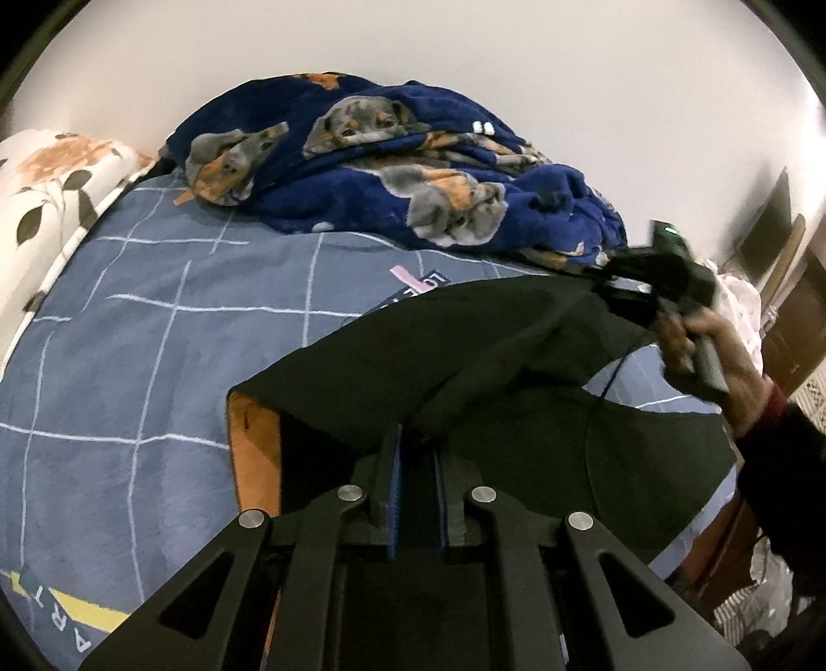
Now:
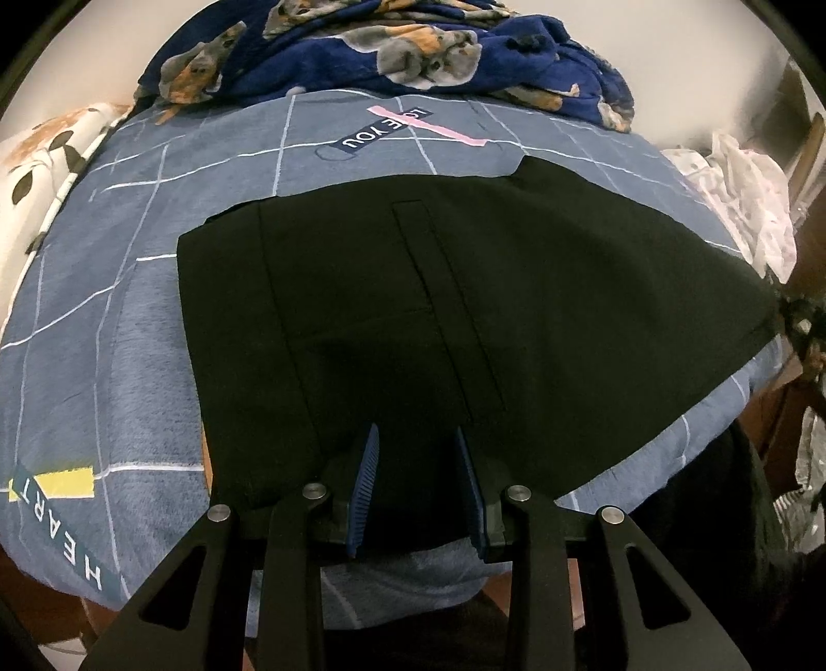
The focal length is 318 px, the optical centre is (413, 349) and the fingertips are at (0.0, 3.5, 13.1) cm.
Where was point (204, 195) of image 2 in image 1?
[226, 365]
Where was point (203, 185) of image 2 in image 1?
[224, 345]
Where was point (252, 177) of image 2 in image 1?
[275, 350]
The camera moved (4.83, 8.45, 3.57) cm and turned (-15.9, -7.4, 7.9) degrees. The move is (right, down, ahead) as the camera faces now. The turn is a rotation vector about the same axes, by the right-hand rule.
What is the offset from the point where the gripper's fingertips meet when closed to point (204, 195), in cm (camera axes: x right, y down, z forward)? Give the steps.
Same point in image 1: (226, 365)
Lens distortion: too large to triangulate
Estimated depth ≈ 18.5 cm
Right of the camera ≈ -16.2 cm
Down from the camera ≈ -11.9 cm
From the fingertips = (right, down, depth) − fingertips = (-16.2, -11.9, 18.5) − (0.0, 3.5, 13.1) = (-16.2, -15.4, 5.4) cm
If I closed now, would that point be between the fingertips? no
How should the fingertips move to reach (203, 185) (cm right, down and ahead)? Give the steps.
Same point in image 1: (224, 345)
Lens distortion: too large to triangulate
Estimated depth ≈ 19.0 cm
Right of the camera ≈ -17.0 cm
Down from the camera ≈ -13.3 cm
From the fingertips = (right, down, depth) − fingertips = (-17.0, -13.3, 19.0) − (0.0, 3.5, 13.1) = (-17.0, -16.8, 5.9) cm
If I closed now, would that point be between the fingertips? no
